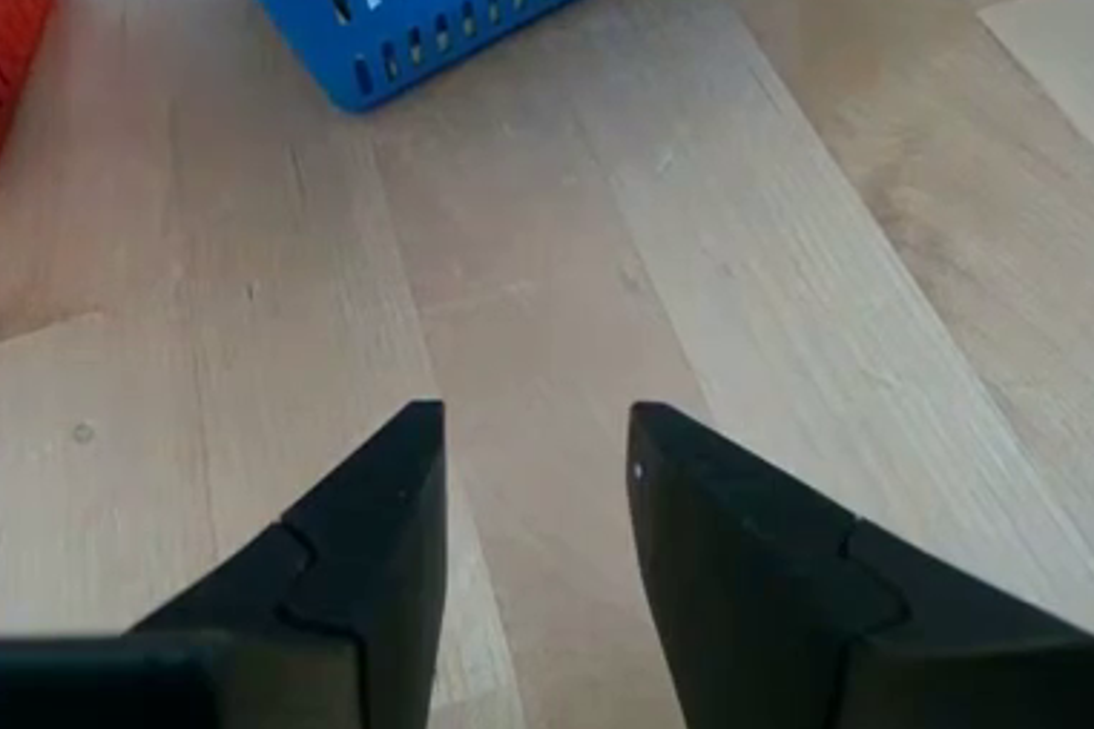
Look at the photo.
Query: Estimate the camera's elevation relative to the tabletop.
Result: Approx. 160 mm.
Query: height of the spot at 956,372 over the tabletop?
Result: Approx. 0 mm.
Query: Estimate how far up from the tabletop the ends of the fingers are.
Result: Approx. 58 mm.
